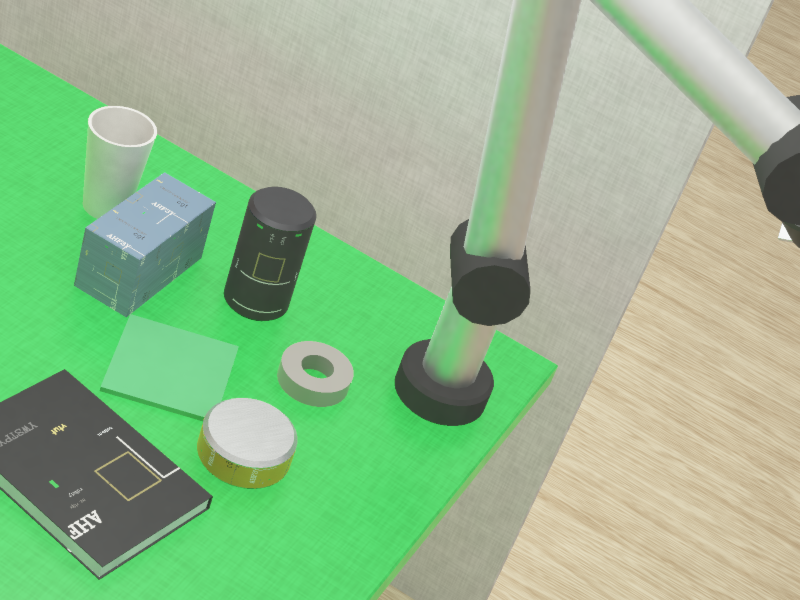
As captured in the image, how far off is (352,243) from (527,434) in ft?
1.037

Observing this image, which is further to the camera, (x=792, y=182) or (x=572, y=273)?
(x=572, y=273)

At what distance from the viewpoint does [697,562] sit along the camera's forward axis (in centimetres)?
246.8

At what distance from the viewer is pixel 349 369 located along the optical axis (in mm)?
1580

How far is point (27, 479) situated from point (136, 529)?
0.100 m

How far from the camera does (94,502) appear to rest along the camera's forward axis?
137.1 cm

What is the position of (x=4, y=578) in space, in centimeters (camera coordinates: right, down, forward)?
(-31.1, 21.9, 130.8)

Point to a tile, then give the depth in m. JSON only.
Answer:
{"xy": [169, 368], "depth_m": 1.533}

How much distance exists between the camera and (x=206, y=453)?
4.740 ft

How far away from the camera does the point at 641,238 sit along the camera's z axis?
5.989 ft

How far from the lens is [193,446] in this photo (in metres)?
1.474

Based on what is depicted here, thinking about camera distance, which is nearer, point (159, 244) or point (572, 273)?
point (159, 244)

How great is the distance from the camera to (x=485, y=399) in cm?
158.3

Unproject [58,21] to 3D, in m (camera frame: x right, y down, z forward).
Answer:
(-0.427, -0.348, 2.080)

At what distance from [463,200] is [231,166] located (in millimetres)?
319

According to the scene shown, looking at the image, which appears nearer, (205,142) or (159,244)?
(159,244)

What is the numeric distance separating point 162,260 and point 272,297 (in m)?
0.111

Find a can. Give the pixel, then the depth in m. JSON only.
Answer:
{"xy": [269, 253], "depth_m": 1.568}

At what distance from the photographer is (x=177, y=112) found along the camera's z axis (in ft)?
6.749
